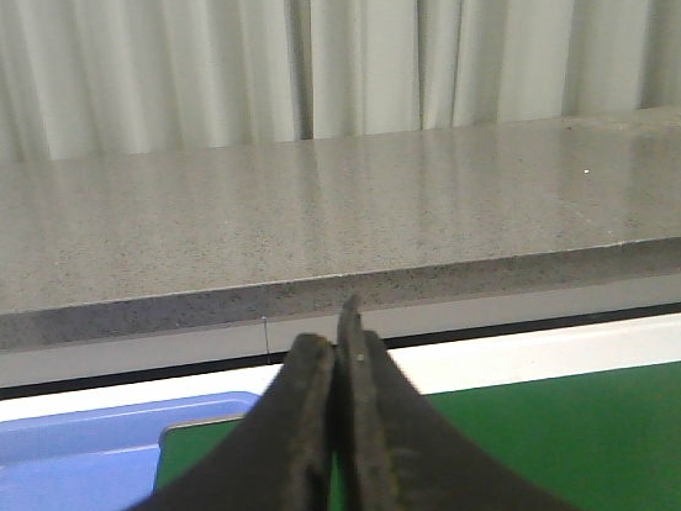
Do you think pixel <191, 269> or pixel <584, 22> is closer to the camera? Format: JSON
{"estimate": "pixel <191, 269>"}
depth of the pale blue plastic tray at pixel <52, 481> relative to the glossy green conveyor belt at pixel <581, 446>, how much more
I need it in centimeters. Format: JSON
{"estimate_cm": 8.2}
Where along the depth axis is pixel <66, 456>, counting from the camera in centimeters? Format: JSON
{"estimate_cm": 50.8}
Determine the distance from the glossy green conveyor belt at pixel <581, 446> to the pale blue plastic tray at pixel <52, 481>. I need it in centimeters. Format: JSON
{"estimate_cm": 39.6}
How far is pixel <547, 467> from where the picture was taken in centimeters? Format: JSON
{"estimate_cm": 39.1}
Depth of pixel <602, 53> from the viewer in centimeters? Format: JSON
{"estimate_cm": 121.2}
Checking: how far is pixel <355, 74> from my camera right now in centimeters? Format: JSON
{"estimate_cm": 112.2}
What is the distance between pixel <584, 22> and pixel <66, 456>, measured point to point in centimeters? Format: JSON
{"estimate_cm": 114.3}
